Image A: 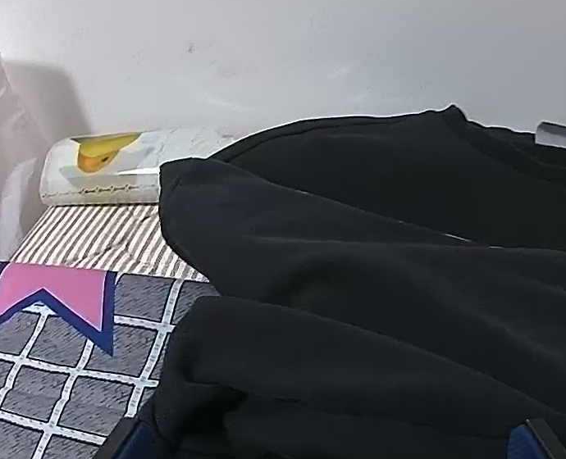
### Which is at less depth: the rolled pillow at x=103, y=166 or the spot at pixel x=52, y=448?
spot at pixel x=52, y=448

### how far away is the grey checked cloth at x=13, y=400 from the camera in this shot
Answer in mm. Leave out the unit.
245

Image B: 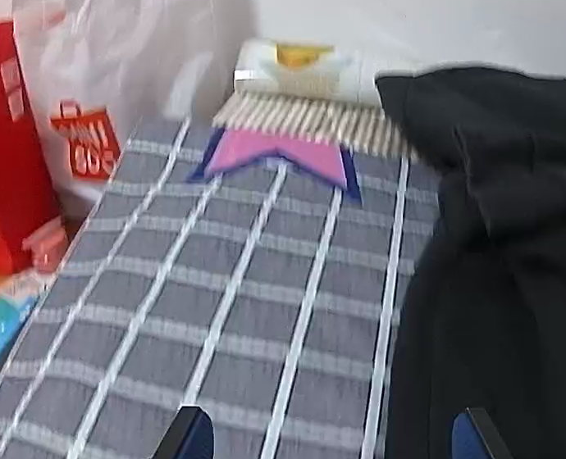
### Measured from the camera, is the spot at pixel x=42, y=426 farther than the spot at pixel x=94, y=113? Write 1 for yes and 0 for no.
0

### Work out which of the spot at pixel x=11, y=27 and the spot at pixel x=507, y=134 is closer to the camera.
spot at pixel x=507, y=134

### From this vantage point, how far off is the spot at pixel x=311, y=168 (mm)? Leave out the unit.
363

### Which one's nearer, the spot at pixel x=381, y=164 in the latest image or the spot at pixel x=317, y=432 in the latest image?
spot at pixel x=317, y=432 in the latest image

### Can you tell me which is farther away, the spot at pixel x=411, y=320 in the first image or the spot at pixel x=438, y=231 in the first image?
spot at pixel x=438, y=231 in the first image

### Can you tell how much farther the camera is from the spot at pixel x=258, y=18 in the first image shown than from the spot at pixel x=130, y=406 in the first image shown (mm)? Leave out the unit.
159

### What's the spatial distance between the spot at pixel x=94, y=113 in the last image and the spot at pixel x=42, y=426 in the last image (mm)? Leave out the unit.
343

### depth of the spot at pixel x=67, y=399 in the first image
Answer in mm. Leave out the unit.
244

